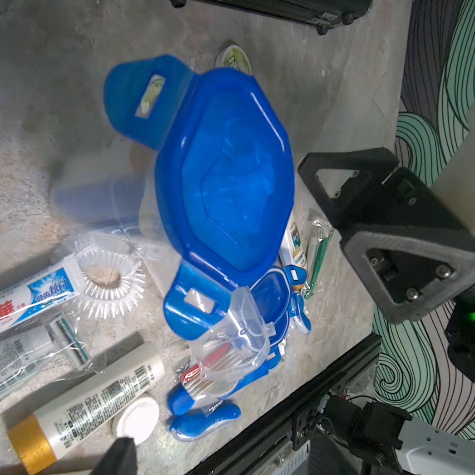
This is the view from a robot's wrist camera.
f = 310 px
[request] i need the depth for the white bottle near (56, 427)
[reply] About 229 mm
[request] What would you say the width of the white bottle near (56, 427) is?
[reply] About 37 mm
